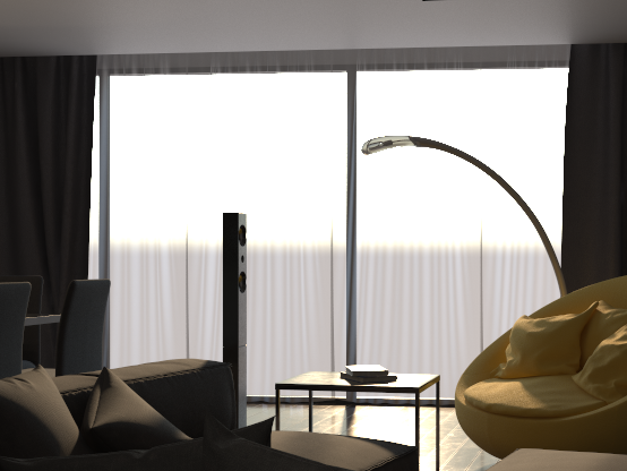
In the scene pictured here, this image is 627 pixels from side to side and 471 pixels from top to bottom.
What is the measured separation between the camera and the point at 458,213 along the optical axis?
7163 millimetres

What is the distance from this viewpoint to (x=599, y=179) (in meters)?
6.61

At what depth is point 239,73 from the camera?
748 centimetres

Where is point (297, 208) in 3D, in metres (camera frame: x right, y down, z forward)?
(-0.11, -0.19, 7.42)

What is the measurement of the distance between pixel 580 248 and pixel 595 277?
0.74 feet

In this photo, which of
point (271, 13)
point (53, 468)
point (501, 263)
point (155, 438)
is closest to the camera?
point (53, 468)

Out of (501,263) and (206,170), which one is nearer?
(501,263)

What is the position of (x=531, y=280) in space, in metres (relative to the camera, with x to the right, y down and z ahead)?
(1.56, 0.32, 7.01)

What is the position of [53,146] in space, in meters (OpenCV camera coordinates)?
(-1.89, -0.65, 7.61)

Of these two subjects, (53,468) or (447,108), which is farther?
(447,108)

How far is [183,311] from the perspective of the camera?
756cm

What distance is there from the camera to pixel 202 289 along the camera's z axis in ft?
24.7

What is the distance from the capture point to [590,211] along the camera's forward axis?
662 centimetres

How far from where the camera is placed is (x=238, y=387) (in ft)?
14.2

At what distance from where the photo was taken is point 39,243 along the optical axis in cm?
767

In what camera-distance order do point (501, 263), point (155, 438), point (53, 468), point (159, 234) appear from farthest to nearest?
point (159, 234) > point (501, 263) > point (155, 438) > point (53, 468)

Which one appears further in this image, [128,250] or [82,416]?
[128,250]

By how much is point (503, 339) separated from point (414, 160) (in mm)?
1981

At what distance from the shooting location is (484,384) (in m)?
5.23

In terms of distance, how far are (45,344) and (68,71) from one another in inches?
79.8

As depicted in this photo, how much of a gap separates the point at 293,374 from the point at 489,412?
9.03 ft

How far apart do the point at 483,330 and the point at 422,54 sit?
2.04 meters

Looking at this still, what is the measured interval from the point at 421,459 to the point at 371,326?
2.10m
